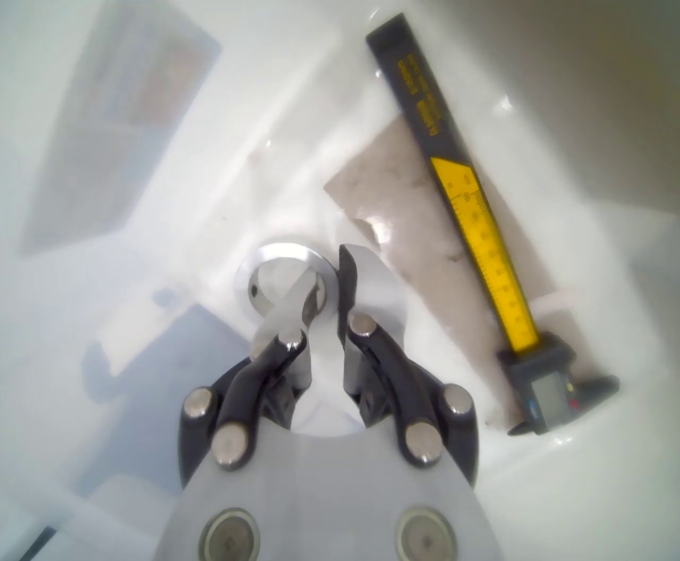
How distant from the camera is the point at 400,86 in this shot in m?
0.095

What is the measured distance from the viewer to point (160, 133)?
114 millimetres

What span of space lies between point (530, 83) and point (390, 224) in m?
0.079

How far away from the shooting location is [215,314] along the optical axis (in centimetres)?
14.7

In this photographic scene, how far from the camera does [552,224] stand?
4.59 inches

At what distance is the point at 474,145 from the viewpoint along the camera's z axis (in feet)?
0.350

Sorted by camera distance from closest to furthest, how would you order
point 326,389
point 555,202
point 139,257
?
point 555,202 → point 139,257 → point 326,389

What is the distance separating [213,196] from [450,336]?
5.72 inches

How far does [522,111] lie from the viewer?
99mm

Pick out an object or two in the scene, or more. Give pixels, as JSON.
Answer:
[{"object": "metal ring", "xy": [265, 257]}]

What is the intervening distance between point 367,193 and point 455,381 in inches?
4.92

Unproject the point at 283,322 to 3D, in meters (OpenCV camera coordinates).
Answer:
(-0.018, 0.019, 0.096)

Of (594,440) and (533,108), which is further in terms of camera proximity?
(594,440)

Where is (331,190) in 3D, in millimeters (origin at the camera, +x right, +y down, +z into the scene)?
(-1, -38, 118)

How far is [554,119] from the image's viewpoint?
0.322 feet

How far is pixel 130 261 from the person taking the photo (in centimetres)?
13.9

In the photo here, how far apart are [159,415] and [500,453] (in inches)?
10.01

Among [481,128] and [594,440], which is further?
[594,440]
